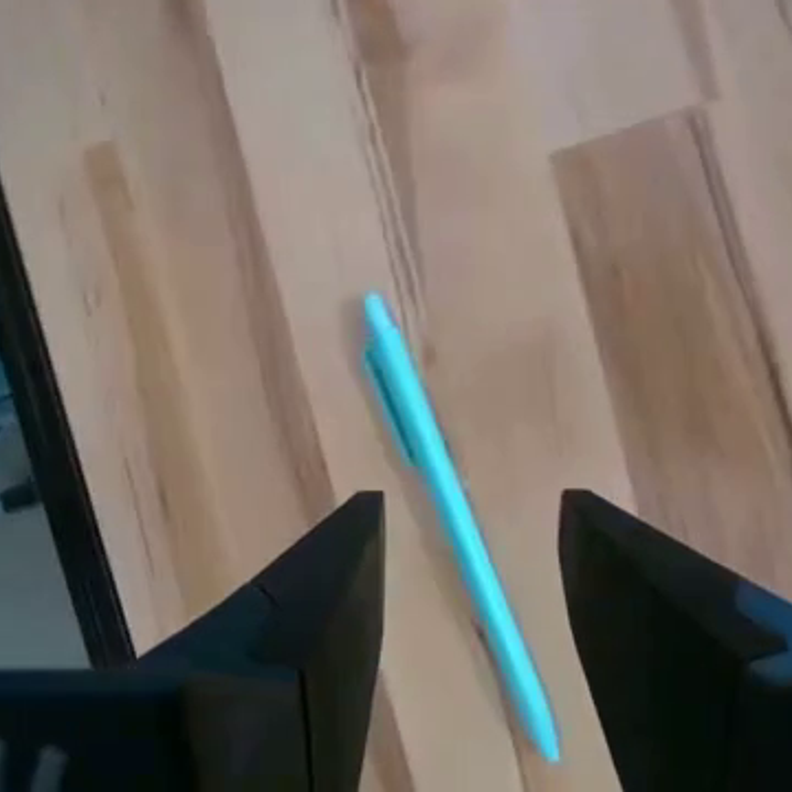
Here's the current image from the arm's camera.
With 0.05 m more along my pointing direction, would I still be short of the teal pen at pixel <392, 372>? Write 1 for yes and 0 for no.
1
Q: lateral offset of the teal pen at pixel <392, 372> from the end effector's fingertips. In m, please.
left: 0.017 m
